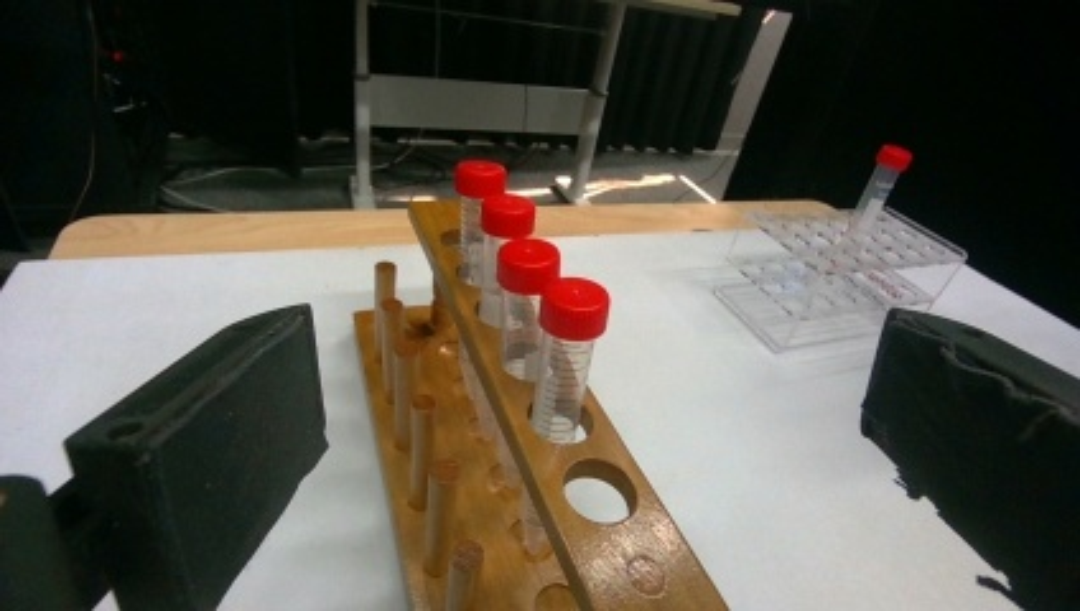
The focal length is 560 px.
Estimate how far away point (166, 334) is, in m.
0.305
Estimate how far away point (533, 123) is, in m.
1.837
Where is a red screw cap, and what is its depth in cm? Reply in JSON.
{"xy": [895, 156], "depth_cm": 40.5}
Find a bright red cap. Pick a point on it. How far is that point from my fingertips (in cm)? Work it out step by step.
Where the fingertips would meet: pixel (587, 343), depth ≈ 11.4 cm
Bright red cap: pixel (508, 210), depth ≈ 20.5 cm
Ahead = object depth − fingertip depth = 20.5 − 11.4 = 9.1 cm
Right of the fingertips ≈ -2.1 cm
Down from the fingertips ≈ -4.3 cm
Distance = √(ahead² + right² + down²) = √(9.1² + (-2.1)² + (-4.3)²) = 10.3 cm
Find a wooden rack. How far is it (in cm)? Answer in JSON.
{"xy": [625, 566], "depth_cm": 14.8}
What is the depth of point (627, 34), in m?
2.214
